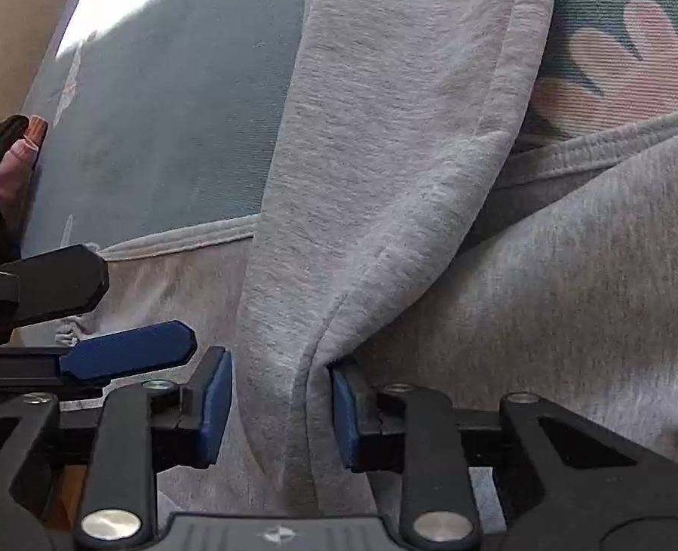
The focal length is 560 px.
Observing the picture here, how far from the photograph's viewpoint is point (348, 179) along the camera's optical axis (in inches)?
6.80

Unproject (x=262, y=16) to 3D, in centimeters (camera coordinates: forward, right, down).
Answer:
(33.3, -4.7, -16.6)

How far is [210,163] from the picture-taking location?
34.1cm

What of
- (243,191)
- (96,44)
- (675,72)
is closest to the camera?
(675,72)

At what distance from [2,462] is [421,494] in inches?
2.20

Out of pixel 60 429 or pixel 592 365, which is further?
pixel 592 365

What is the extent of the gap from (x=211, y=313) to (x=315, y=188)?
147 millimetres

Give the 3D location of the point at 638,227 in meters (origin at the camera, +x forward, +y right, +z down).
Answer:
(0.151, 0.090, -0.013)

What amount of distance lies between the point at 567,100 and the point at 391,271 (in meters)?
0.091

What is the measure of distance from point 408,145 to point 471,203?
1.12 inches

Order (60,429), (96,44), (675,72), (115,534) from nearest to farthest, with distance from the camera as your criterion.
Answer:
1. (115,534)
2. (60,429)
3. (675,72)
4. (96,44)

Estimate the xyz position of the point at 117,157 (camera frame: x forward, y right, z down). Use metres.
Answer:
(0.473, -0.201, -0.106)

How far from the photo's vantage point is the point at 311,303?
0.516ft

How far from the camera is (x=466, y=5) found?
0.177m

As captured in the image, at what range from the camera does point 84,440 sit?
3.26 inches

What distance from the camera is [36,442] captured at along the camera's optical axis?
0.072 m

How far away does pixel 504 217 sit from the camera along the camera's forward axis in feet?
0.576

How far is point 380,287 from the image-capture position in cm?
15.3

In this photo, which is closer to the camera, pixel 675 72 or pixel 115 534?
pixel 115 534

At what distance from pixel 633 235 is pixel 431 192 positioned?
0.210 ft

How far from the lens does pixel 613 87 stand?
0.167 metres

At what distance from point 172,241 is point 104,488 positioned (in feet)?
0.968

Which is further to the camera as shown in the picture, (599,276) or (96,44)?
(96,44)
